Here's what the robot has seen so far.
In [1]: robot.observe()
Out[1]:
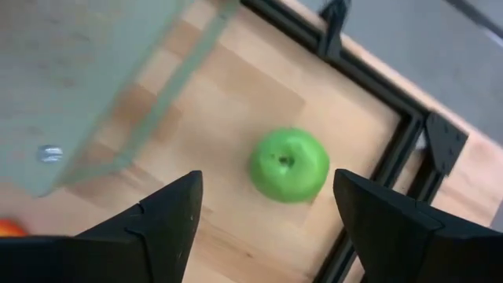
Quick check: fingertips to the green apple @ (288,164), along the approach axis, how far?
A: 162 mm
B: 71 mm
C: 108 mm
C
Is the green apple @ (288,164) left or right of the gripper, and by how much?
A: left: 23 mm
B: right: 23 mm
B
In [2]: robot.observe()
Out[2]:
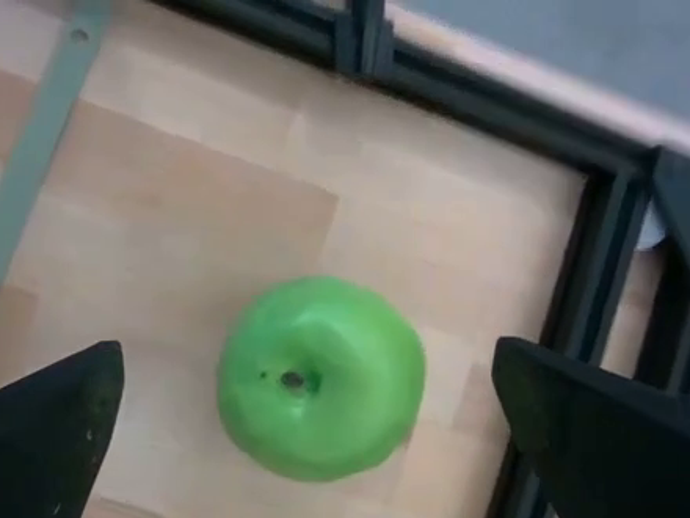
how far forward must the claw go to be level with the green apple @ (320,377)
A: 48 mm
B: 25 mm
A
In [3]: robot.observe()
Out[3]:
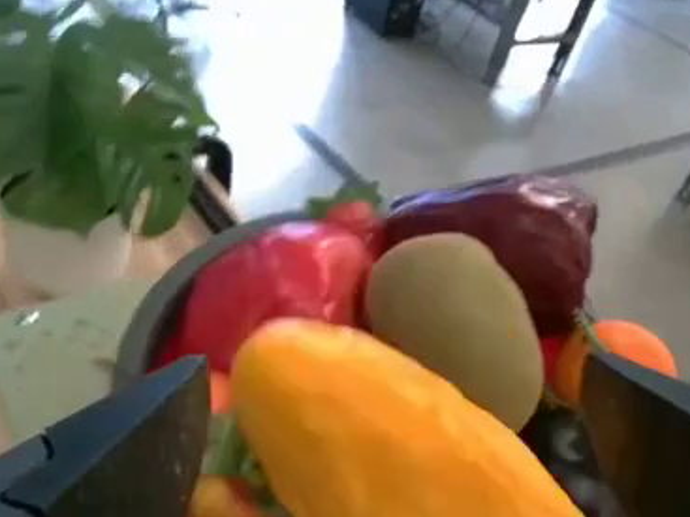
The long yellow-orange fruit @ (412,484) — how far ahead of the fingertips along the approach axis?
5 mm
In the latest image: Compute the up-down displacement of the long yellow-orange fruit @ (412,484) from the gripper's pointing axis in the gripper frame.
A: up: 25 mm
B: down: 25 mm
B
